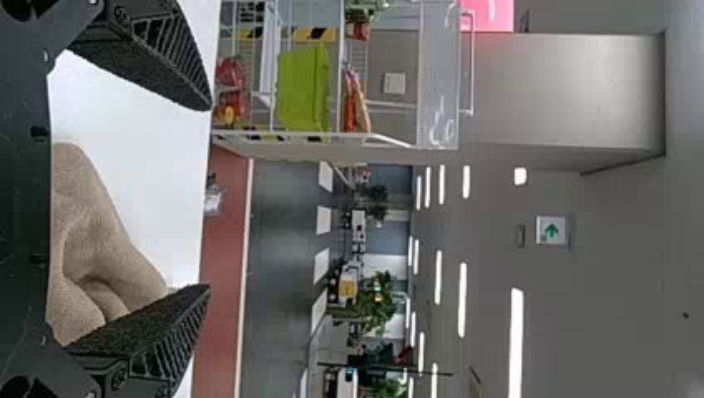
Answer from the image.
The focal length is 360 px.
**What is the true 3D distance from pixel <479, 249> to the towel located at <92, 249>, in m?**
5.7

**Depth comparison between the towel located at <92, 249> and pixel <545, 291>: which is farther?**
pixel <545, 291>

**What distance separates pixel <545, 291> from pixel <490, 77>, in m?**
2.2

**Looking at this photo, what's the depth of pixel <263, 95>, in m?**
1.9

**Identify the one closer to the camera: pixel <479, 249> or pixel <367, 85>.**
pixel <367, 85>

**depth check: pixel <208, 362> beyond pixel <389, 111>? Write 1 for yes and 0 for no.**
1

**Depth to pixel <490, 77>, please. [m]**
2.1

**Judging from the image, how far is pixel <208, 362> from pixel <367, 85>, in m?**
2.2

